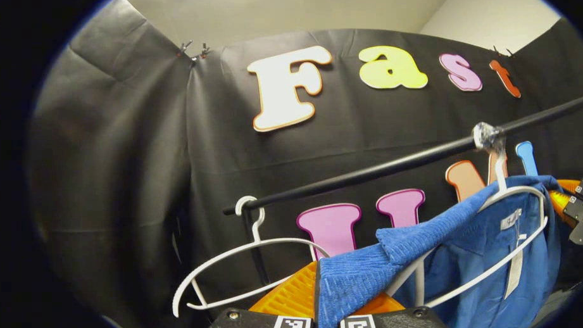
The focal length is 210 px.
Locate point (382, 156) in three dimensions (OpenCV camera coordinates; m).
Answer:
(0.223, -0.022, 0.466)

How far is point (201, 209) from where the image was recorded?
48.6 centimetres

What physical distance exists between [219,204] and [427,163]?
477 mm

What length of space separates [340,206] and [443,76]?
24.95 inches

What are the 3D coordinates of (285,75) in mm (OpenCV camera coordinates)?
(-28, -301, 559)

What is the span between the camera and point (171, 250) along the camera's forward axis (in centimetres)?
36.9

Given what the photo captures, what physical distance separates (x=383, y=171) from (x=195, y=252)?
19.97 inches

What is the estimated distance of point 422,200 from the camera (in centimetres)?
41.1

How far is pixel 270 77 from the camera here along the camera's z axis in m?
0.57

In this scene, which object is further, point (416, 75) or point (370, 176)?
point (416, 75)

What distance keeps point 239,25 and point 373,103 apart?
143.7 cm

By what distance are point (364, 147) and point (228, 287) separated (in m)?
0.56

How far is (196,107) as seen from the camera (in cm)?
59.0

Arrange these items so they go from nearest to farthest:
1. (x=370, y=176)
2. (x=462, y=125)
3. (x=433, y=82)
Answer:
(x=370, y=176), (x=462, y=125), (x=433, y=82)

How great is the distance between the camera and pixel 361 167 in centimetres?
46.6

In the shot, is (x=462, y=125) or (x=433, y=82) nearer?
(x=462, y=125)

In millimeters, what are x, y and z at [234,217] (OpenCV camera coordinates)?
(-149, 152, 489)

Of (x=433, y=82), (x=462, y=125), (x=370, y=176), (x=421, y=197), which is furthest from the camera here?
(x=433, y=82)

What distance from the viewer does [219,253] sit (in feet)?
1.51

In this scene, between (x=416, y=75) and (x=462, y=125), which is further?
(x=416, y=75)

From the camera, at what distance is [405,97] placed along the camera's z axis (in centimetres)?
49.7

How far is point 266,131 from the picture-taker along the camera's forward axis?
1.720ft

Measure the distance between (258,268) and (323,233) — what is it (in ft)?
0.65
